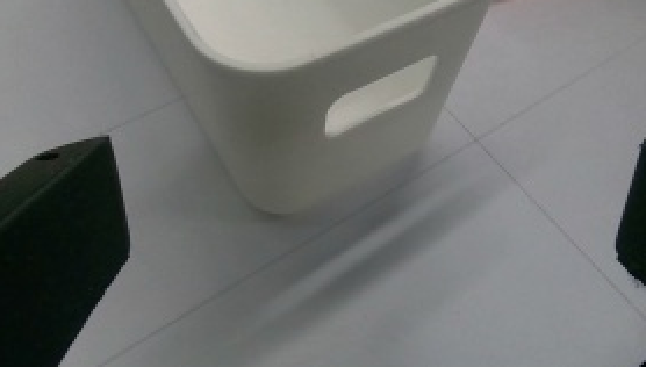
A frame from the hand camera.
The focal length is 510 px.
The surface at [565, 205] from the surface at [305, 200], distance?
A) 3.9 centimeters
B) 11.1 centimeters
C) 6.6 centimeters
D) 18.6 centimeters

B) 11.1 centimeters

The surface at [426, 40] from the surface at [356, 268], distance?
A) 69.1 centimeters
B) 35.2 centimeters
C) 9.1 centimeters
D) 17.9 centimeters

C) 9.1 centimeters

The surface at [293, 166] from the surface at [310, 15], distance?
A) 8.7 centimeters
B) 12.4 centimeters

B) 12.4 centimeters

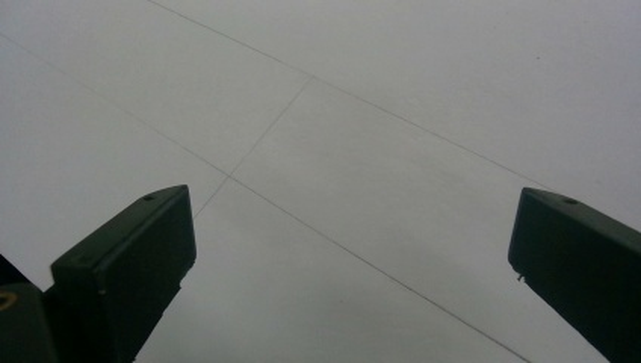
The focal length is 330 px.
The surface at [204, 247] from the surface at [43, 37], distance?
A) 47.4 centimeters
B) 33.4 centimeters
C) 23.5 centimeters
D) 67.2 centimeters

C) 23.5 centimeters

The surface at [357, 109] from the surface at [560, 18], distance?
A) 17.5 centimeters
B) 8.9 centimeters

A) 17.5 centimeters

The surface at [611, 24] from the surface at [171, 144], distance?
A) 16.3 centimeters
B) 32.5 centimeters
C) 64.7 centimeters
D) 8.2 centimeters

B) 32.5 centimeters

